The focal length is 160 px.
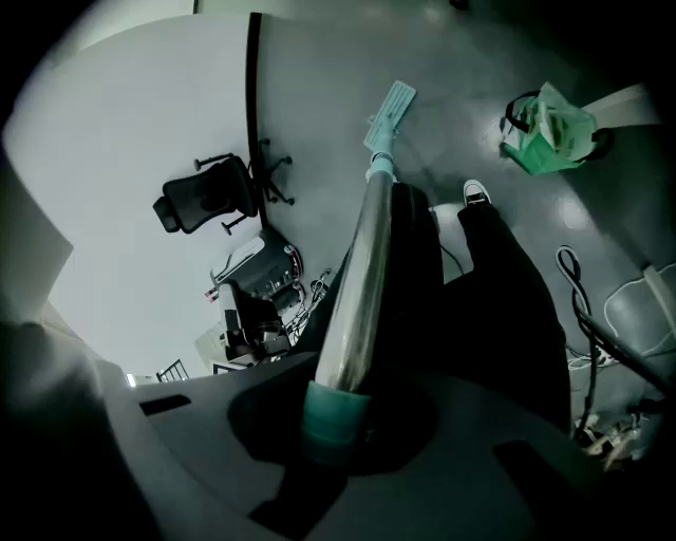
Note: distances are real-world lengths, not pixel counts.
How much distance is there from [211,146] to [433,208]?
1.814m

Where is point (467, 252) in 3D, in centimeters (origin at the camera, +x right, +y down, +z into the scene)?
(63.3, -9.8, 65.3)

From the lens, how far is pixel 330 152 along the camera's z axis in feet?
2.848

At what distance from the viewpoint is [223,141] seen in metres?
1.018

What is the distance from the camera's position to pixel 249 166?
1.245 meters

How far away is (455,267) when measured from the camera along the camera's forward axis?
0.739 meters

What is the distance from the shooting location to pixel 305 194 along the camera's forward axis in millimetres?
1271

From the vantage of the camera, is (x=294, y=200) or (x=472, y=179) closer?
(x=472, y=179)

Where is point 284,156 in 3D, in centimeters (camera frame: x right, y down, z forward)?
(-45.8, -98.7, 115.5)

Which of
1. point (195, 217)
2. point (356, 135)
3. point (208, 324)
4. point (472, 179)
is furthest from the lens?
point (208, 324)

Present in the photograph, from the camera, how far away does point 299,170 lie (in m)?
1.143

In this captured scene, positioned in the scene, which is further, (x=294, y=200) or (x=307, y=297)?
(x=307, y=297)

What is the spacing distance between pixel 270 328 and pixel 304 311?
279.8 cm

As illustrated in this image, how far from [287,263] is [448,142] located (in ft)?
6.220

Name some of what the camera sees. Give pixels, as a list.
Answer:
- green bag [550,127]
- handle [360,275]

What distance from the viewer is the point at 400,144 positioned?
590mm

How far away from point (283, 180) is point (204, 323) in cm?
279.9

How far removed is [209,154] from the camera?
1013mm
